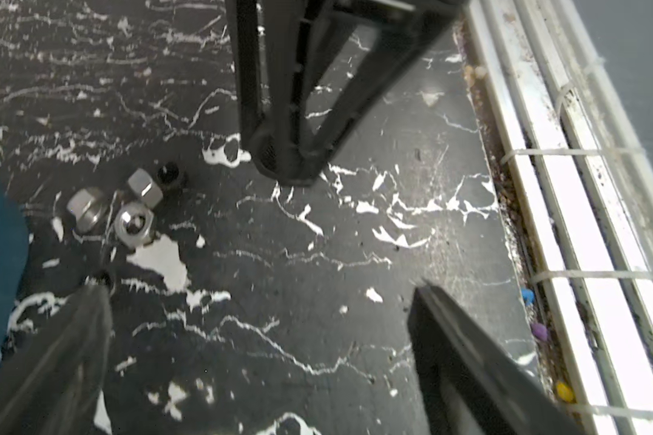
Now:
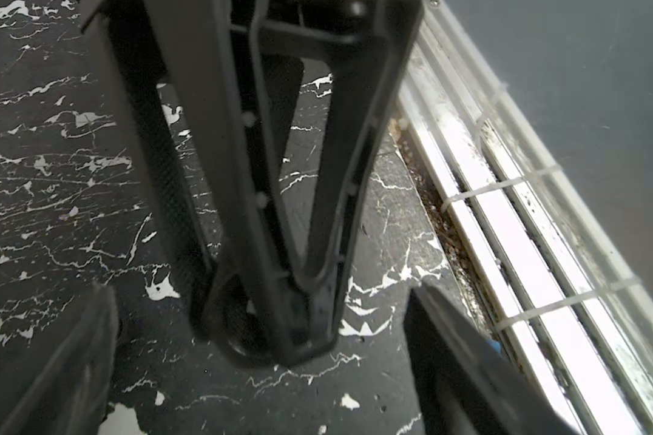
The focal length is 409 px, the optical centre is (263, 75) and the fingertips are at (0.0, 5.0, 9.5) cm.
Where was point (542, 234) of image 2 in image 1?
[606, 208]
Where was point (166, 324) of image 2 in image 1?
[216, 185]
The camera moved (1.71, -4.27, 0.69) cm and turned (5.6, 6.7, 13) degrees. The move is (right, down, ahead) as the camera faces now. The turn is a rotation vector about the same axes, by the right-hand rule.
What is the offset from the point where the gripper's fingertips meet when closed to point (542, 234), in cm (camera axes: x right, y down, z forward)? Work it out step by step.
Same point in image 1: (606, 208)
Lens distortion: small
With the camera's turn undone = (606, 208) rotated by (-5.6, -6.7, -13) degrees = (563, 168)
Shift in y = 168 - 234 = -66 px
Pixels from centre = 168 - 75 = 93 px
Depth = (focal length * move down - pixels from centre * move ahead) / shift = (409 * (-4.27) - 93 * 0.69) / (-66) = (-1746.43 - 64.17) / (-66) = -1810.6 / (-66) = 27.4 cm
Right of the camera: about 18.8 cm
Down from the camera: about 10.0 cm
From the fingertips = (right, down, depth) - fingertips = (18.8, 10.0, 27.4) - (0.0, 5.0, 9.5) = (18.8, 5.0, 17.9) cm
Between the fingers? no
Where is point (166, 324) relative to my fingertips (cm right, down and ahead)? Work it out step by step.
Same point in image 1: (216, 185)
Lens distortion: small, but non-square pixels can throw off triangulation
Depth: about 26.0 cm
Right of the camera: about -6.1 cm
Down from the camera: about 14.9 cm
From the fingertips = (right, down, depth) - fingertips = (-6.1, 14.9, 26.0) - (0.0, 5.0, 9.5) = (-6.1, 9.9, 16.5) cm
Between the fingers? no
